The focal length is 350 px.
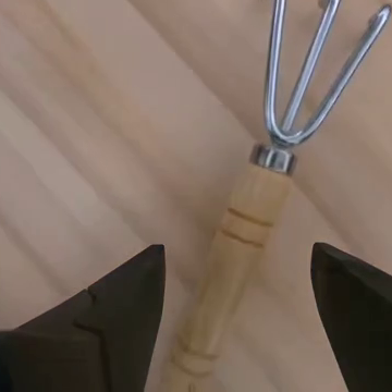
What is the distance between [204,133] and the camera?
0.131m

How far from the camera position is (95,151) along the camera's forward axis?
13.3cm

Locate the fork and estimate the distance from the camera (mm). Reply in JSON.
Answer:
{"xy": [244, 219], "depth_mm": 112}

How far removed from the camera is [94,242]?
0.135m

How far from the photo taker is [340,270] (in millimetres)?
86

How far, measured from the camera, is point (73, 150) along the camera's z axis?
134 millimetres

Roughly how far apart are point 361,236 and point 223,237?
55 millimetres

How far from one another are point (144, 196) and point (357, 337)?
0.085 metres

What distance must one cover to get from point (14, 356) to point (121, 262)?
0.331 feet

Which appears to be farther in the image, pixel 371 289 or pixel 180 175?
pixel 180 175

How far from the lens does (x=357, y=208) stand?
13.0 centimetres

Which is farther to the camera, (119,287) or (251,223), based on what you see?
(251,223)

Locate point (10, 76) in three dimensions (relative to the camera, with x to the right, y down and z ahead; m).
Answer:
(-0.070, -0.045, 0.134)

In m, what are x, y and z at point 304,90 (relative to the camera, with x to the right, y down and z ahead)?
(0.039, -0.038, 0.126)

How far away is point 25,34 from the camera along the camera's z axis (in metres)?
0.133

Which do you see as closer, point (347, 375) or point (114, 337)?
point (114, 337)

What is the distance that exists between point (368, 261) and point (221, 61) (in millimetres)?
93

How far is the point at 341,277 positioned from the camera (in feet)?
0.280
